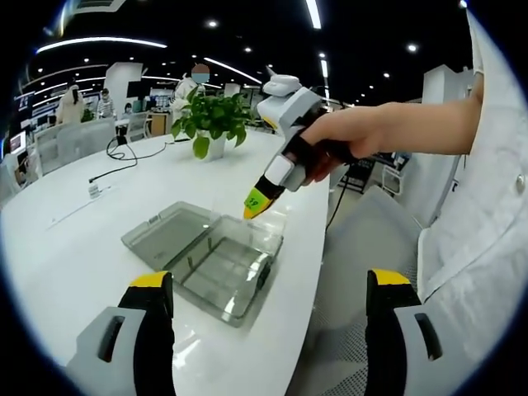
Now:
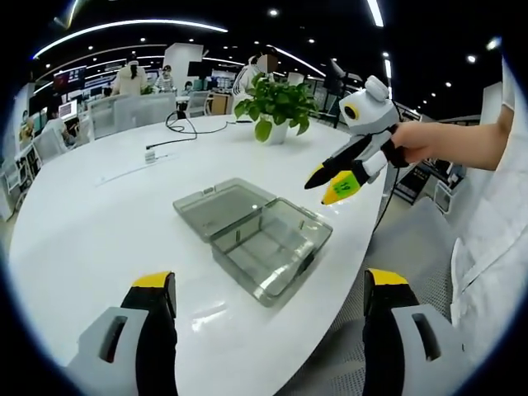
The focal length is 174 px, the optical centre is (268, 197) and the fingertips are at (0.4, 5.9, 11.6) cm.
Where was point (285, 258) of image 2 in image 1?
[243, 275]
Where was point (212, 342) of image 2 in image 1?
[195, 373]
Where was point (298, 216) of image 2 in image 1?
[245, 230]
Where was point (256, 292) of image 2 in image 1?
[223, 316]
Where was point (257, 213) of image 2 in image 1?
[205, 234]
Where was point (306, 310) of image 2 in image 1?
[276, 323]
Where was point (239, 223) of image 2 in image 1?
[189, 249]
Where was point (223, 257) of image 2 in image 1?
[181, 287]
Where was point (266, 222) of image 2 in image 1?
[215, 242]
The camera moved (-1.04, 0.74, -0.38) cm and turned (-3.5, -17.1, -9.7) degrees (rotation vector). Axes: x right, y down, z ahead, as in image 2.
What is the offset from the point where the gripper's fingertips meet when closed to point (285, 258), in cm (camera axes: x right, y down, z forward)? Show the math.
Match in image 1: (243, 275)
Lens distortion: small
Without the rotation = (243, 275) rotated by (3.5, 17.1, 9.7) degrees = (283, 261)
Shift in y = 261 - 258 = 3 px, too small to triangulate
Depth by eye: about 26.6 cm
Right of the camera: about 2.8 cm
Down from the camera: about 9.8 cm
Offset = (right, down, depth) - fingertips = (2.8, 9.8, 26.6) - (0.4, 5.9, 11.6) = (2.4, 3.9, 15.0) cm
Between the fingers? no
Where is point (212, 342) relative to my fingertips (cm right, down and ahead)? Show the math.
Match in image 1: (195, 373)
Lens distortion: too large to triangulate
Depth by eye: about 14.0 cm
Right of the camera: about -6.4 cm
Down from the camera: about 16.6 cm
Offset = (right, down, depth) - fingertips = (-6.4, 16.6, 14.0) - (0.4, 5.9, 11.6) = (-6.8, 10.7, 2.4) cm
Between the fingers? no
